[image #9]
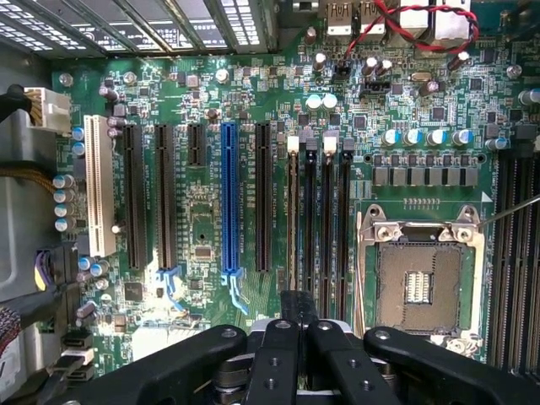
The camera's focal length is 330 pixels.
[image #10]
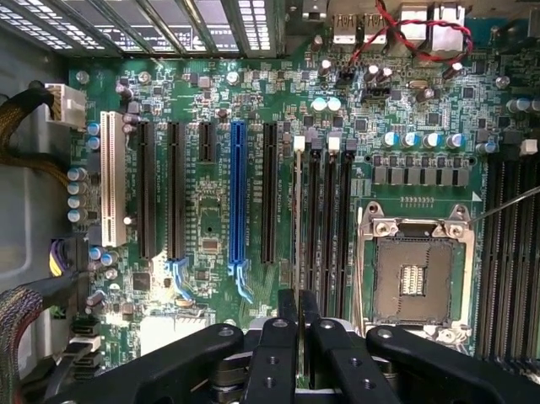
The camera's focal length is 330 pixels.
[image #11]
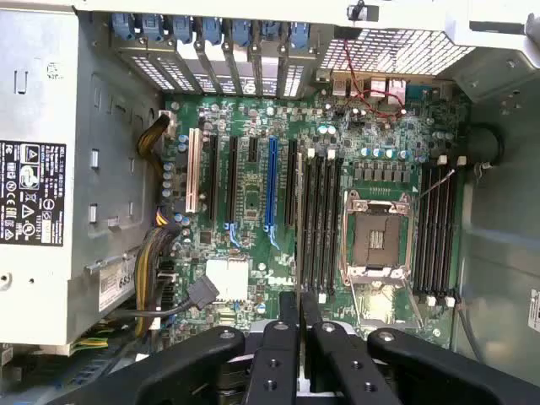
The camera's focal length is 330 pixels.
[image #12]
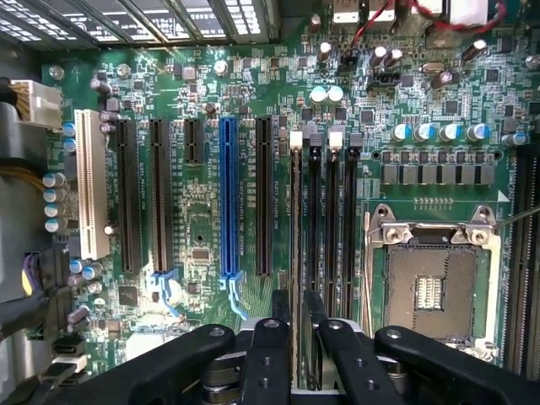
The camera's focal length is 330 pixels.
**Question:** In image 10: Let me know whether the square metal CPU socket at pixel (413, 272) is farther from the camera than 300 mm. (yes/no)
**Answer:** No.

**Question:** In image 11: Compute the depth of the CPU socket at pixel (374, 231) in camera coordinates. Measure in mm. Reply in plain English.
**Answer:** The CPU socket at pixel (374, 231) appears at a camera distance of 353 mm.

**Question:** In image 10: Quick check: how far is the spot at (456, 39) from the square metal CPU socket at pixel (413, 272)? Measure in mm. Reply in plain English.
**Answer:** The segment joining the spot at (456, 39) and the square metal CPU socket at pixel (413, 272) has a length of 140 mm.

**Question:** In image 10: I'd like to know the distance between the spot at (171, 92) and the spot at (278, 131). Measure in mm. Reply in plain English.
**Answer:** The actual distance between the spot at (171, 92) and the spot at (278, 131) is close to 75 mm.

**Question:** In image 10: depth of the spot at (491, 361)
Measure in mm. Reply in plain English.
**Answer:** The camera is separated from the spot at (491, 361) by 216 mm.

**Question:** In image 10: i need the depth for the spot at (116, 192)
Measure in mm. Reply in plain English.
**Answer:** Looking through the camera, the spot at (116, 192) is about 208 mm away.

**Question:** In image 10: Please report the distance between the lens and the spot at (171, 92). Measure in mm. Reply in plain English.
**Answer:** Relative to the camera, the spot at (171, 92) sits at a depth of 215 mm.

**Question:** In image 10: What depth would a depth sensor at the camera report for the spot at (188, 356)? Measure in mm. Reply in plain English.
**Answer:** The distance from the camera to the spot at (188, 356) comes out to 89 mm.

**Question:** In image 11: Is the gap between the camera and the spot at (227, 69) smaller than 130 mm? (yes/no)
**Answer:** No.

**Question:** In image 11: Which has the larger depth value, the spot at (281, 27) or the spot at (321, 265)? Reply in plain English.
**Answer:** In terms of distance to the camera, between the spot at (281, 27) and the spot at (321, 265) the larger belongs to the spot at (321, 265).

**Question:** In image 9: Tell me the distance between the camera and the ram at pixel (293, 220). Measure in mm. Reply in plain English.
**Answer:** The depth of the ram at pixel (293, 220) is 202 mm.

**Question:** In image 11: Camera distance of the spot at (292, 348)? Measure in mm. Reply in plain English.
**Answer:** The spot at (292, 348) lies at roughly 95 mm from the camera.

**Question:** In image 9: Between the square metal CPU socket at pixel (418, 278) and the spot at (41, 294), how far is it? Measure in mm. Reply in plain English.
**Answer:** The spot at (41, 294) and the square metal CPU socket at pixel (418, 278) sit about 207 mm from each other.

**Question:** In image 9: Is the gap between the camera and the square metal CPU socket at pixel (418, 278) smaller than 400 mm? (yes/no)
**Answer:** Yes.

